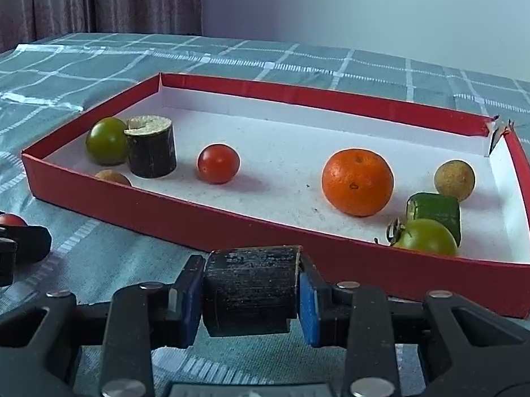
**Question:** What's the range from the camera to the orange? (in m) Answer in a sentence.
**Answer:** The orange sits about 0.244 m away.

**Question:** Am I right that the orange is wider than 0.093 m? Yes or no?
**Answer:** No

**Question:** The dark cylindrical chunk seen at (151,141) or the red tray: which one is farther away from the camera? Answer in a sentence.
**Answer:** The red tray, it's more distant.

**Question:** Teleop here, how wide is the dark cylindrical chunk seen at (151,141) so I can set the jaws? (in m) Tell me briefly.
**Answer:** Close to 0.032 m.

